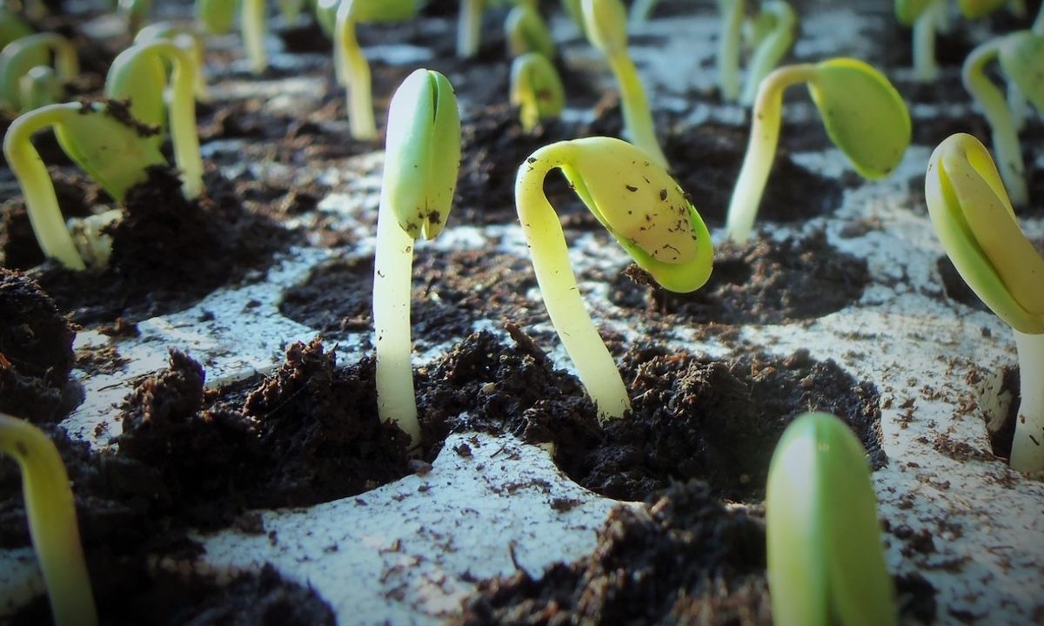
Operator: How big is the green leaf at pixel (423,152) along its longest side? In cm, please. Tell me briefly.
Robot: Approximately 2.1 cm.
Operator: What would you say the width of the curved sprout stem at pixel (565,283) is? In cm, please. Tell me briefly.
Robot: Something like 0.5 cm.
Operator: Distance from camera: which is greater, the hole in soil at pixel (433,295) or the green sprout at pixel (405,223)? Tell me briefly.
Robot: It's the hole in soil.
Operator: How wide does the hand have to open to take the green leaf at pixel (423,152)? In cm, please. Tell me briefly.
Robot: Just about 0.9 cm.
